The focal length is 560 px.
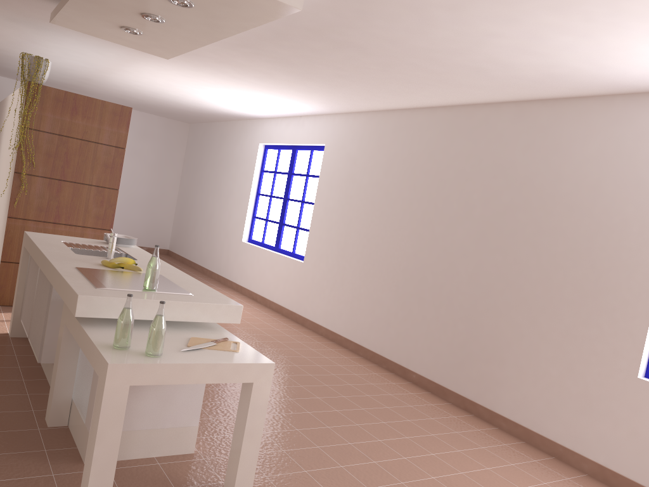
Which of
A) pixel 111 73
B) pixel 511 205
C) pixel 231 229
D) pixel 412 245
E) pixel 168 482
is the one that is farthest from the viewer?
pixel 231 229

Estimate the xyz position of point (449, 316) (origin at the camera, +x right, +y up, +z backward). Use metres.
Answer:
(1.06, -0.62, -4.78)

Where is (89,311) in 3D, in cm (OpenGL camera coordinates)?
(-106, -31, -254)

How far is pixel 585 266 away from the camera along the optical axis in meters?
3.84

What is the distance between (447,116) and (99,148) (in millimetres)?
3249

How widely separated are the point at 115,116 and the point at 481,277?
12.0ft

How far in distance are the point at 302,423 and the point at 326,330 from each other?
2588mm

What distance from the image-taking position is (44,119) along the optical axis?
5.00 m

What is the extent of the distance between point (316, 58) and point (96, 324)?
2.65m

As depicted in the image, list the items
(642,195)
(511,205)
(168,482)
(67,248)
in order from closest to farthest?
(168,482) < (642,195) < (67,248) < (511,205)

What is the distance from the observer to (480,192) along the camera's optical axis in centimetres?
467

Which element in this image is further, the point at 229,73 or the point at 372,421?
the point at 229,73

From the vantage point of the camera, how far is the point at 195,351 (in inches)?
98.9

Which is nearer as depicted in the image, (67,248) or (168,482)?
(168,482)

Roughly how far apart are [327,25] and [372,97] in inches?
73.6

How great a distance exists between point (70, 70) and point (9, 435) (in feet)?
17.9

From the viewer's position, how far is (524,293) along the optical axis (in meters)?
4.21

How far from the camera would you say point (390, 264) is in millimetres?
5471

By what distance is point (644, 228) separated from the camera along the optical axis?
3.55m

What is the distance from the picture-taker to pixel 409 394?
466cm

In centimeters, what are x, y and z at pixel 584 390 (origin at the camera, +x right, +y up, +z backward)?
(173, -98, -374)

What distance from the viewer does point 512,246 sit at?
434 centimetres

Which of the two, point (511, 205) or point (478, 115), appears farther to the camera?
point (478, 115)
